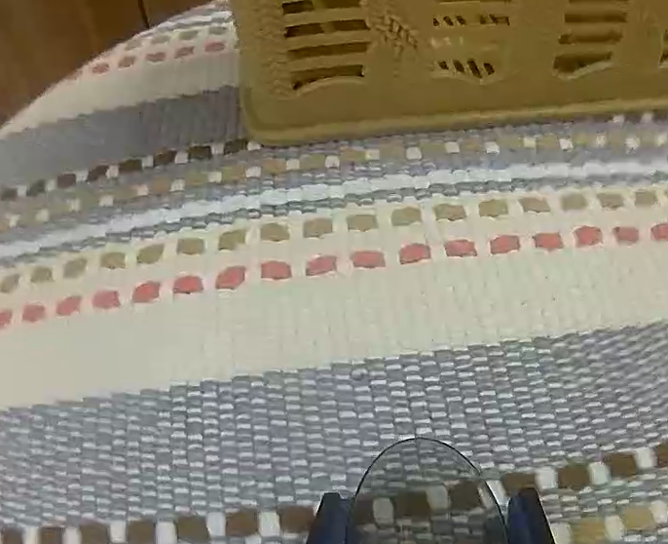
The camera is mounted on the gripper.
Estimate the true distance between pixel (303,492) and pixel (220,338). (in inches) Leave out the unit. 1.9
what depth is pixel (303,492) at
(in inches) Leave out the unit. 5.1
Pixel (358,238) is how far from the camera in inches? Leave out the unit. 6.8
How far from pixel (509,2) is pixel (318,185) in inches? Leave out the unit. 3.2
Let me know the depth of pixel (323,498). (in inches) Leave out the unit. 4.7
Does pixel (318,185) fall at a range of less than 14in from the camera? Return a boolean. True
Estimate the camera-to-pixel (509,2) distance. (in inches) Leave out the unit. 6.4
